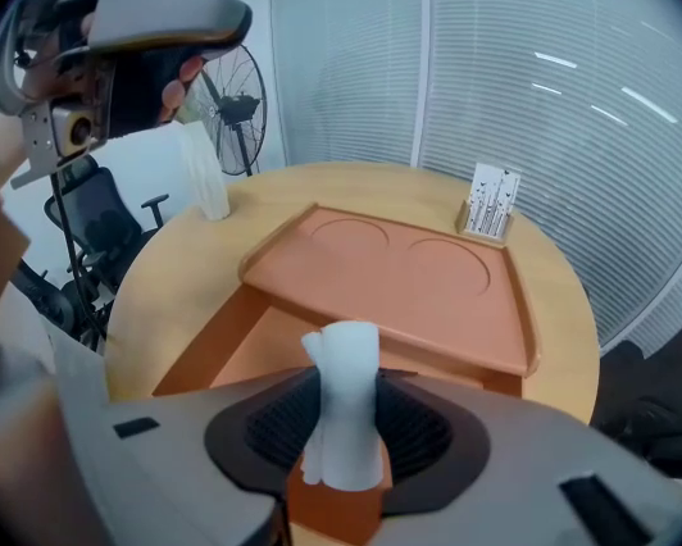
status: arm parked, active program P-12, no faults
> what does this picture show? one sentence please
a gripper is holding a white, roll-like object over an orange box on a round wooden table.
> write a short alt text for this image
gripper holding a white object above an orange box in an office.
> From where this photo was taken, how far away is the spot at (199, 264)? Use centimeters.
29.1cm
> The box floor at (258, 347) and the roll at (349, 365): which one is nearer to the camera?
the roll
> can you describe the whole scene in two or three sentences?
a gripper holds a white rolled-looking item above an open orange box, with an orange tray-like panel with round outlines lying across part of it. the box sits on a round wooden table, along with a small holder of patterned white cards and another white upright item. behind it are glass panels with blinds, a black office chair and a spoked wheel-like thing, and a hand holds another device at the upper left.
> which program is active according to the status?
program P-12
